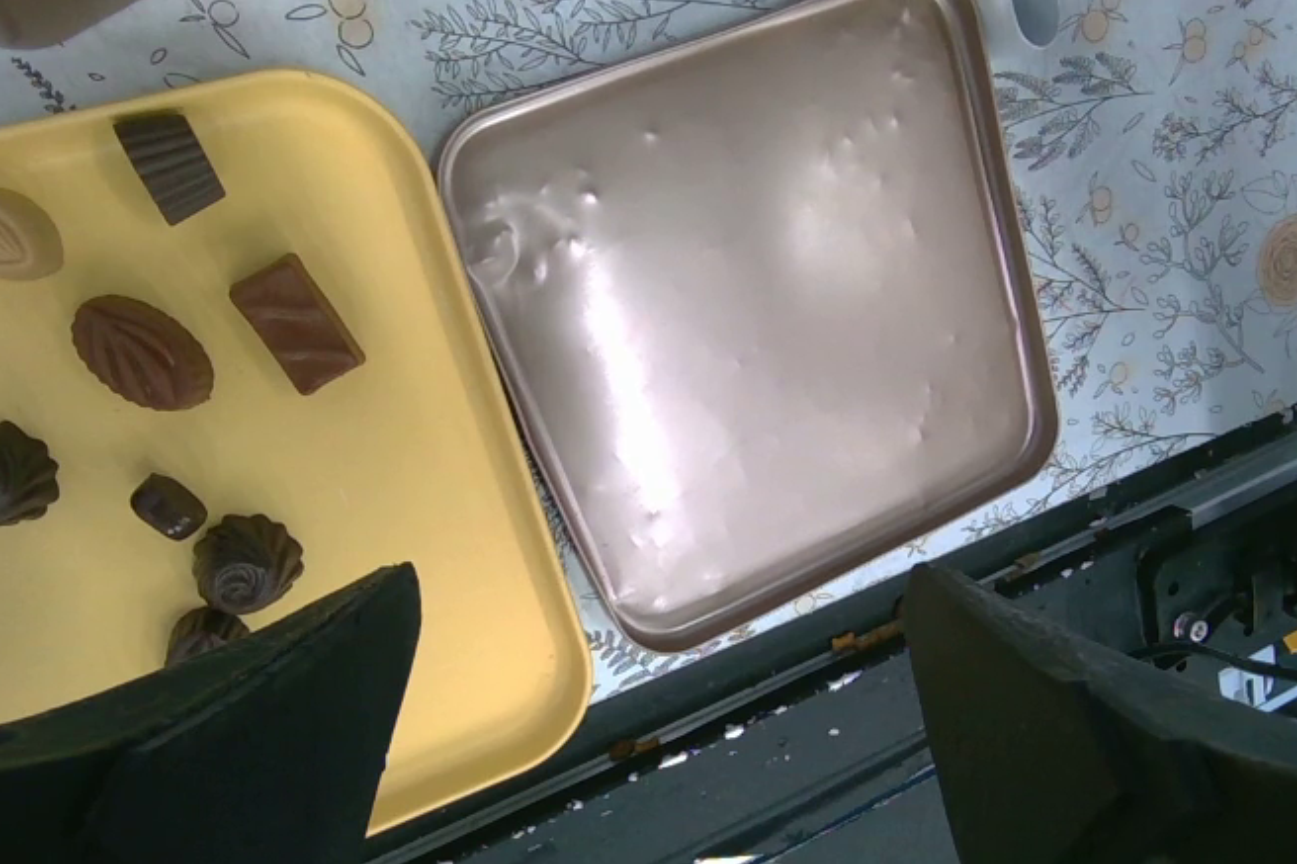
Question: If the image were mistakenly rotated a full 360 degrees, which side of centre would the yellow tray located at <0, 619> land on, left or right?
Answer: Left.

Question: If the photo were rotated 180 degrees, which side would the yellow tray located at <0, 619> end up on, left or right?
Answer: Right.

